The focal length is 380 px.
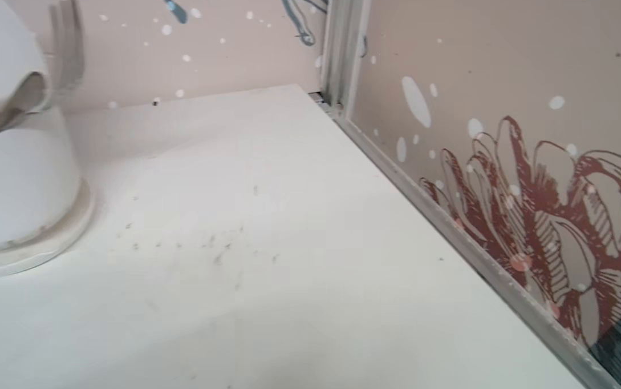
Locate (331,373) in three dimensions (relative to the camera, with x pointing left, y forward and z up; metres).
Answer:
(-0.014, 0.251, -0.113)

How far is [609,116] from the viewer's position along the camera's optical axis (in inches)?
11.58

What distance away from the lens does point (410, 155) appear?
0.510 metres

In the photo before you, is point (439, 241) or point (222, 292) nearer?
point (222, 292)

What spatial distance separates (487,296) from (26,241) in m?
0.363

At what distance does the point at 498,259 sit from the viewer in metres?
0.411

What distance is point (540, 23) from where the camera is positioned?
0.328 m

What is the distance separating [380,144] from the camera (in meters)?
0.563

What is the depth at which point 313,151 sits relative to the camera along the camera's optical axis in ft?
1.468

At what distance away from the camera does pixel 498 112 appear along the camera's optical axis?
15.07 inches

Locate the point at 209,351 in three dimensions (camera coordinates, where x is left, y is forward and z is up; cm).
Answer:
(6.8, 25.2, -9.9)

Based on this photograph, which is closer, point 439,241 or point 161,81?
point 439,241

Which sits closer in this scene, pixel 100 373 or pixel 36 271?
pixel 100 373

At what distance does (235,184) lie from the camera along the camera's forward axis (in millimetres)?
387

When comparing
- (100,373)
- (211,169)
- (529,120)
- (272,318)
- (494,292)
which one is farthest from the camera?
(211,169)

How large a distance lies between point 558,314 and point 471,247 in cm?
10.3

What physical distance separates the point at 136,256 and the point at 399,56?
37.9 cm

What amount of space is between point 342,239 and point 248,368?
5.48 inches

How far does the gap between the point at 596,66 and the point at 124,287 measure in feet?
1.265

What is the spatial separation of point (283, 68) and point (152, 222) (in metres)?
0.343

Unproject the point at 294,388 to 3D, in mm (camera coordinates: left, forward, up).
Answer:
(10, 240, -117)

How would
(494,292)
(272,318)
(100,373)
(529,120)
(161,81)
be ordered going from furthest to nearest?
1. (161,81)
2. (529,120)
3. (494,292)
4. (272,318)
5. (100,373)

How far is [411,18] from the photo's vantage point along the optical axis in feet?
1.527
